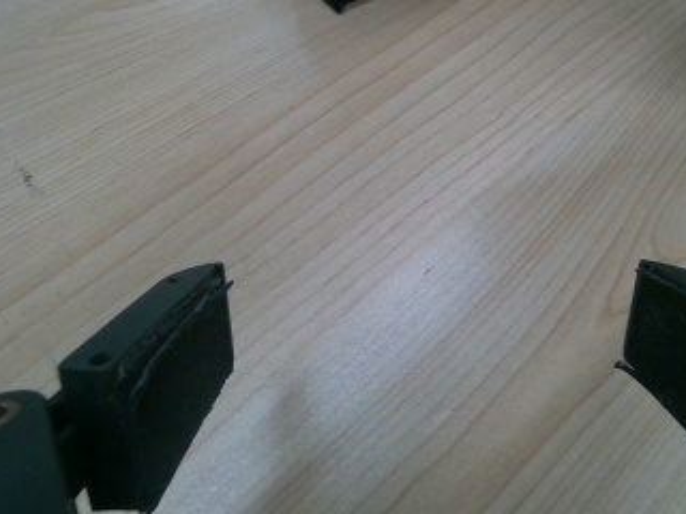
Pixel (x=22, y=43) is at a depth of 20 cm.
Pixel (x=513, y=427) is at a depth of 13 cm.
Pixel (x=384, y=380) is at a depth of 14 cm.
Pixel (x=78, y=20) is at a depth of 21 cm.
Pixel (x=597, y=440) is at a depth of 13 cm.
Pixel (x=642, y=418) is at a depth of 13 cm.
